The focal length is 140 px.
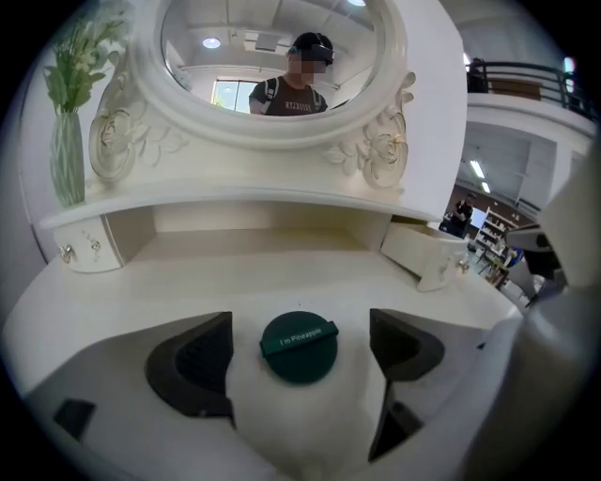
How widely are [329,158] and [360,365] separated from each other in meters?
0.29

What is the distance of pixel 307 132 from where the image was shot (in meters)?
0.19

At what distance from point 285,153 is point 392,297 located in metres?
0.26

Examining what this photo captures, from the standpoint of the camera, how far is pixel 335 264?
0.19m

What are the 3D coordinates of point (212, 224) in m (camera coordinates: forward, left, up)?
(0.224, 0.160, 0.028)

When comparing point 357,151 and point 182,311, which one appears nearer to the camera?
point 182,311

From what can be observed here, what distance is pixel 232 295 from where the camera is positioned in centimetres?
12.1

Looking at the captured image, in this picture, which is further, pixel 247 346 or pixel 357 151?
pixel 357 151

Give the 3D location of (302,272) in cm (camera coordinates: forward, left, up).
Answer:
(16.5, 0.1, -3.8)

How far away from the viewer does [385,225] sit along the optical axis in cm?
21.6

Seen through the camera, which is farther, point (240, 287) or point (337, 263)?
point (337, 263)

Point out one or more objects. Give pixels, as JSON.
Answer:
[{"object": "glass vase", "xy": [69, 170]}]

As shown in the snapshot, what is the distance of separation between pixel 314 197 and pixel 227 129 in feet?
0.54

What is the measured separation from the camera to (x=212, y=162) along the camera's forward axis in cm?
18.1

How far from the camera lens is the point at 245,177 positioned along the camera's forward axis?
0.682 ft

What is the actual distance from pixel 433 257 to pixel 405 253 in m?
0.05

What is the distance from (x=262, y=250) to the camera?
195mm

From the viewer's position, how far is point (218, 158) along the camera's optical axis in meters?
0.18
